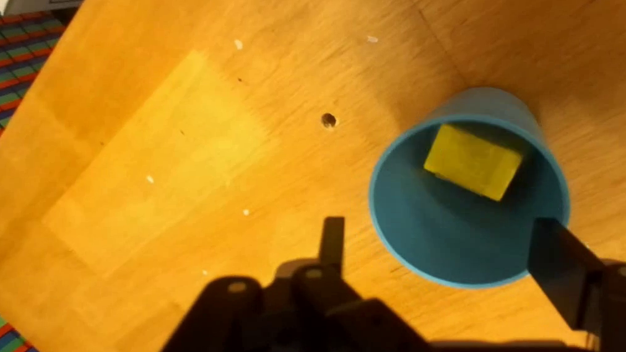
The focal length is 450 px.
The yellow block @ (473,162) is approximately two centimetres in width.
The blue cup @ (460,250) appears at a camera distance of twenty centimetres.
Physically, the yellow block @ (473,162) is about four centimetres in length.
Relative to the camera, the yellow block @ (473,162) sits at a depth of nineteen centimetres.
